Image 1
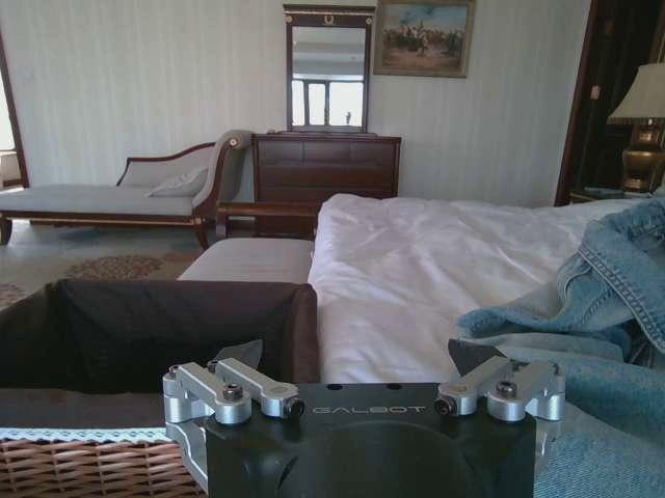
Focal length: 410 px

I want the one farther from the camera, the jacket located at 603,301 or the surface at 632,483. Ranking the jacket located at 603,301 and the surface at 632,483 by depth, the farther comes out as the jacket located at 603,301.
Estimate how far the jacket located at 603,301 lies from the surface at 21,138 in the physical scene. Between the surface at 21,138 and the jacket located at 603,301, the distance is 4.56 m.
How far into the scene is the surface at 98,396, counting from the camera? From the look of it, the surface at 98,396 is 0.39 m from the camera.
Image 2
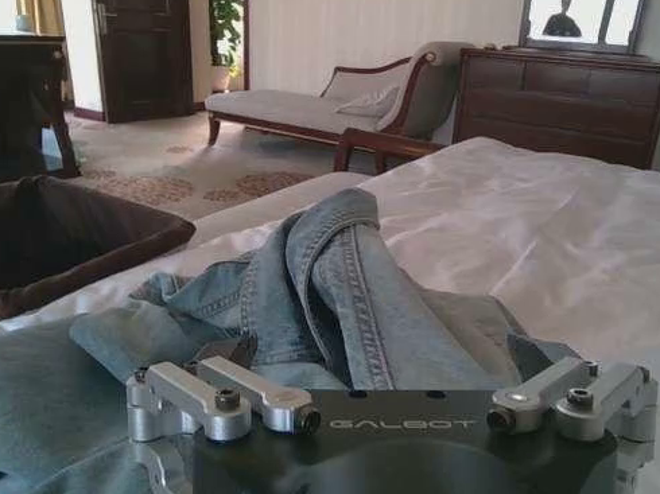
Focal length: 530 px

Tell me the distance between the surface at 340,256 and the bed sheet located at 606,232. Taking depth into account, the surface at 340,256 and the bed sheet located at 606,232 are 0.83 m apart.
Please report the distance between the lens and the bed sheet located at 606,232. The picture puts the bed sheet located at 606,232 at a depth of 1.00 m.
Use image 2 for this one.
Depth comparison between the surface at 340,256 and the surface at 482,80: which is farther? Of the pair the surface at 340,256 and the surface at 482,80, the one farther out is the surface at 482,80.
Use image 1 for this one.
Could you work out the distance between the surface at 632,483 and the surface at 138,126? The actual distance between the surface at 632,483 and the surface at 138,126 is close to 4.08 m.
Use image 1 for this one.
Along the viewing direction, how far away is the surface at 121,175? In camera coordinates, the surface at 121,175 has a depth of 3.73 m.
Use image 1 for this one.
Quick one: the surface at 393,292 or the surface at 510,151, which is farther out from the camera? Comparing the surface at 510,151 with the surface at 393,292, the object at greater depth is the surface at 510,151.
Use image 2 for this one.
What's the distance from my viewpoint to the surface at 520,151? The camera depth at the surface at 520,151 is 1.62 m.
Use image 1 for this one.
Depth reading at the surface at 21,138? The surface at 21,138 sits 3.62 m from the camera.
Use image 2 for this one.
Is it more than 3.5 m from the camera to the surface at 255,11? Yes.
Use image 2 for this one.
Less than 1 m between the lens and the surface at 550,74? No.
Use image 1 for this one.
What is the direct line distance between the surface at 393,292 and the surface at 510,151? From the surface at 393,292 to the surface at 510,151 it is 3.50 m.
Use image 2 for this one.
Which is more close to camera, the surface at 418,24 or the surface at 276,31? Between the surface at 276,31 and the surface at 418,24, the nearer to the camera turns out to be the surface at 418,24.
